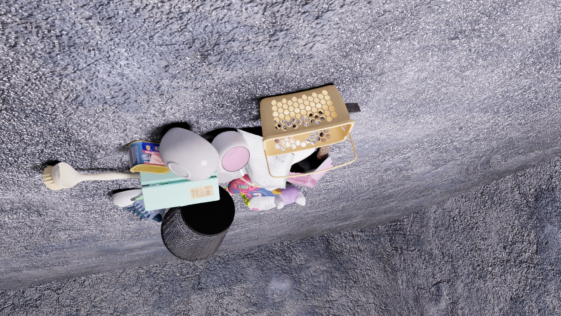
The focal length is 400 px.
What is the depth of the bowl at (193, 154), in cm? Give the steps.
Edge pixels: (162, 137), (214, 172)
Actual size across the view ≈ 13.6 cm
Size in the image = √((214 − 162)² + (172 − 137)²) = 63 px
Depth = focal length × actual size / size in the image = 400 × 13.6 / 63 = 86.3 cm
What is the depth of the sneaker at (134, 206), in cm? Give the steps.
Edge pixels: (112, 191), (163, 218)
Actual size across the view ≈ 17.8 cm
Size in the image = √((163 − 112)² + (218 − 191)²) = 58 px
Depth = focal length × actual size / size in the image = 400 × 17.8 / 58 = 122.8 cm
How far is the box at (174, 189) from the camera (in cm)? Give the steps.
Edge pixels: (142, 192), (218, 183)
Actual size across the view ≈ 19.0 cm
Size in the image = √((218 − 142)² + (192 − 183)²) = 77 px
Depth = focal length × actual size / size in the image = 400 × 19.0 / 77 = 98.7 cm
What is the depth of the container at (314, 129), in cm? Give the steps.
Edge pixels: (262, 141), (354, 122)
Actual size across the view ≈ 19.4 cm
Size in the image = √((354 − 262)² + (141 − 122)²) = 94 px
Depth = focal length × actual size / size in the image = 400 × 19.4 / 94 = 82.6 cm
